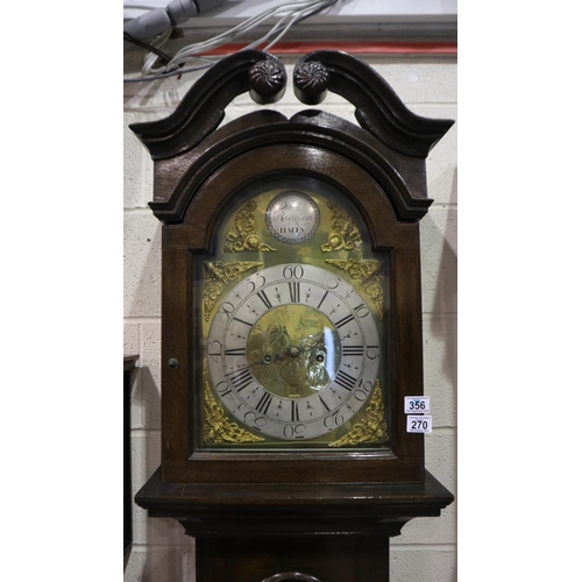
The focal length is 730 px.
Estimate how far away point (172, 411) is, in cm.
115.7
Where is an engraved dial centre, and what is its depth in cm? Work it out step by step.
Location: (293, 350)
Edge pixels: (247, 349), (340, 353)
Size in the image = √((340 - 247)² + (353 - 349)²) = 93 px
Actual size ≈ 15.1 cm
Depth = focal length × actual size / size in the image = 730 × 15.1 / 93 = 118.5 cm
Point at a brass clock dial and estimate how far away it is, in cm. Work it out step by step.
Location: (293, 323)
Edge pixels: (291, 178), (293, 446)
Size in the image = √((293 - 291)² + (446 - 178)²) = 268 px
Actual size ≈ 43.4 cm
Depth = focal length × actual size / size in the image = 730 × 43.4 / 268 = 118.2 cm
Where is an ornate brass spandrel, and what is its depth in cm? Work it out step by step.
Location: (368, 424)
Edge pixels: (349, 446), (383, 399)
Size in the image = √((383 - 349)² + (446 - 399)²) = 58 px
Actual size ≈ 9.3 cm
Depth = focal length × actual size / size in the image = 730 × 9.3 / 58 = 117.1 cm
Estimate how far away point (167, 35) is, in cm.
144.5
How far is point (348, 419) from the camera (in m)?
1.175
